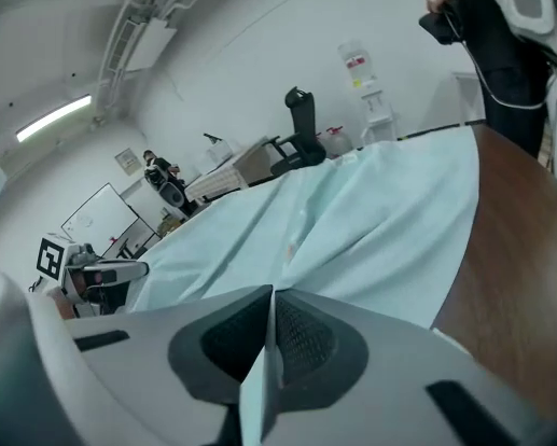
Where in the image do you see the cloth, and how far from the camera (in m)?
(388, 225), 0.207 m

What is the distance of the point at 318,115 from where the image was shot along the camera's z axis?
1753 millimetres

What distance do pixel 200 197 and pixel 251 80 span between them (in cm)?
173.3

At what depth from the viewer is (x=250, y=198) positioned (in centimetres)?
50.3

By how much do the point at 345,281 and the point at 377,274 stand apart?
40 millimetres

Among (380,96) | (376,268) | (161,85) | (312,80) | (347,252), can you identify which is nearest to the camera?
(376,268)

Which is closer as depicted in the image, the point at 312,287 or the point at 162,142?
the point at 312,287

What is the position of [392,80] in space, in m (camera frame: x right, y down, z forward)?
(1.262, -1.524, 1.171)

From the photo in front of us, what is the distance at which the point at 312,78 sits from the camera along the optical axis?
57.01 inches

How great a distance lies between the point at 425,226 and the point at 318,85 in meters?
2.089

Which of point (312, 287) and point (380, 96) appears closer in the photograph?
point (312, 287)

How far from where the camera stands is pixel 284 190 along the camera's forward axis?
0.451 m

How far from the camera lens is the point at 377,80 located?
1162 millimetres

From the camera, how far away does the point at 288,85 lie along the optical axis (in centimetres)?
159.0

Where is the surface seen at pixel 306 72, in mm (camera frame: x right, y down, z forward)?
(333, -1721, 1422)

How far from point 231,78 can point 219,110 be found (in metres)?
0.531

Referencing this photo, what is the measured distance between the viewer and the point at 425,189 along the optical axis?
20.8cm

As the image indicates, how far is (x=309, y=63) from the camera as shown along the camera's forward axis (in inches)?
52.35
